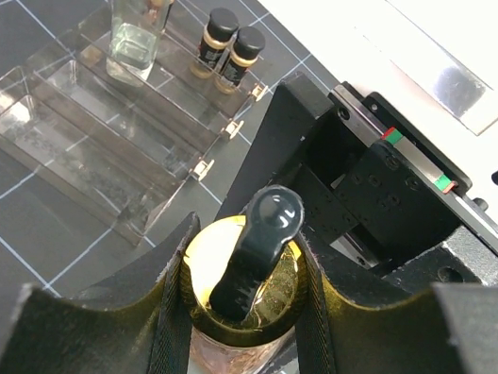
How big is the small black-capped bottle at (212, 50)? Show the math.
Real size ≈ 10.7 cm
Edges: (203, 77), (228, 9)
Apparent size = sqrt((228 - 203)^2 + (77 - 9)^2) = 72 px
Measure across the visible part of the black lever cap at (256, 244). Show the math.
Real size ≈ 3.7 cm
Edges: (216, 311), (290, 189)
Apparent size = sqrt((290 - 216)^2 + (311 - 189)^2) = 143 px
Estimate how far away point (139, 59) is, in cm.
49.3
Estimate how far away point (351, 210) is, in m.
0.167
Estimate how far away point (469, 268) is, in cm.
11.7
